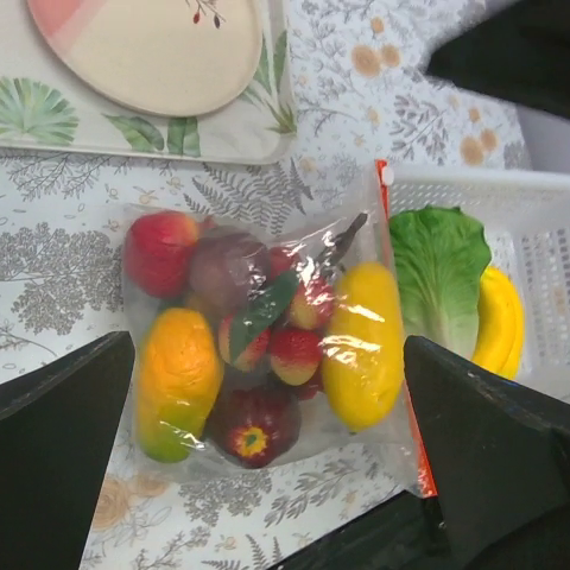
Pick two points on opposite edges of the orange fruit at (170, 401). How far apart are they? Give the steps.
True size ≈ 10.5 cm
Edge pixels: (153, 457), (198, 311)
Apparent size = √((198 - 153)² + (457 - 311)²) = 153 px
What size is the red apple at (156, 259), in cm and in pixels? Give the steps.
True size ≈ 6.1 cm
Edge pixels: (148, 294), (169, 212)
Apparent size = √((169 - 148)² + (294 - 212)²) = 85 px
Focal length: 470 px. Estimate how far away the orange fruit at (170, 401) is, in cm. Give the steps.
Depth = focal length × true size / apparent size = 470 × 10.5 / 153 = 32.3 cm
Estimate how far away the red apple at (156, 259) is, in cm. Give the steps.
Depth = focal length × true size / apparent size = 470 × 6.1 / 85 = 33.7 cm
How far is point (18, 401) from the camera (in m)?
0.088
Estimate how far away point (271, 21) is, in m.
0.479
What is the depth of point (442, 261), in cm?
41.1
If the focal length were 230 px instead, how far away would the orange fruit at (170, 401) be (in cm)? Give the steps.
Depth = focal length × true size / apparent size = 230 × 10.5 / 153 = 15.8 cm
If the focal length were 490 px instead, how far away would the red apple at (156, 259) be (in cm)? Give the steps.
Depth = focal length × true size / apparent size = 490 × 6.1 / 85 = 35.2 cm
